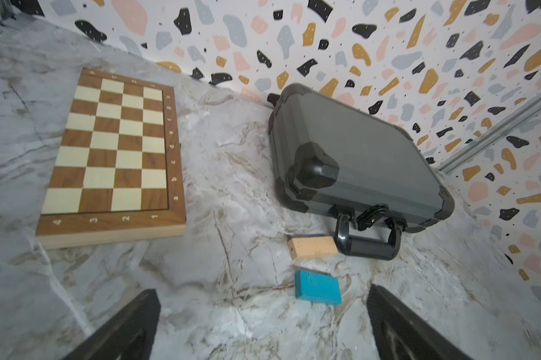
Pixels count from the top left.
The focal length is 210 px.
**Question:** Checking alignment with the blue block at pixel (318, 288): does the arm go left or right?
**Answer:** right

**Question:** The wooden checkered chessboard box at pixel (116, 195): how far in front of the fingers, along the direction the hand points?
**Answer:** roughly 12.8 cm

**Question:** If we only count the gripper's forward direction, how far is the small wooden block at pixel (314, 247) from the fingertips?
**Answer:** roughly 16.8 cm

**Question:** How much does the wrist need to advance for the fingertips to be even with the blue block at pixel (318, 288)?
**Answer:** roughly 12.0 cm

**Question:** Could you tell me how far to the left or right the wooden checkered chessboard box is from the fingers?
**Answer:** 15.2 cm to the left

